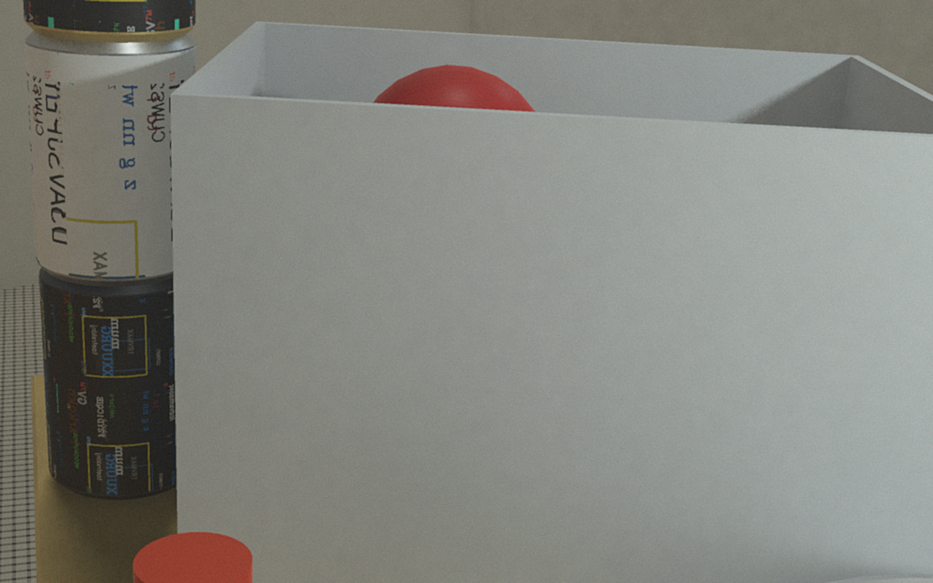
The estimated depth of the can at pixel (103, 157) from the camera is 571 millimetres.
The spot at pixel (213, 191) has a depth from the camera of 471 millimetres.
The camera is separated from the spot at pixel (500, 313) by 486 millimetres.
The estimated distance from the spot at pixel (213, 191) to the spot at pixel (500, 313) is 114 millimetres.
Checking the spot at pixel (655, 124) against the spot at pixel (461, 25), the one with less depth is the spot at pixel (655, 124).
